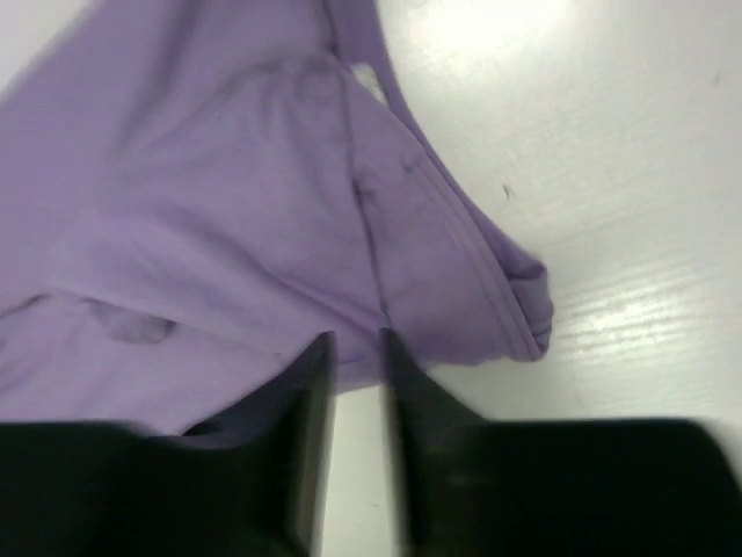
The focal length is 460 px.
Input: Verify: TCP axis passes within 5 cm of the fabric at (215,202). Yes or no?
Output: no
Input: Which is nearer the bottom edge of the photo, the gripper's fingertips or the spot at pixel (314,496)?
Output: the spot at pixel (314,496)
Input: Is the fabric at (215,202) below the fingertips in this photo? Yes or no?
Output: no
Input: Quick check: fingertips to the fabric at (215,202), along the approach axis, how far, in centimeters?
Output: 10.0 cm
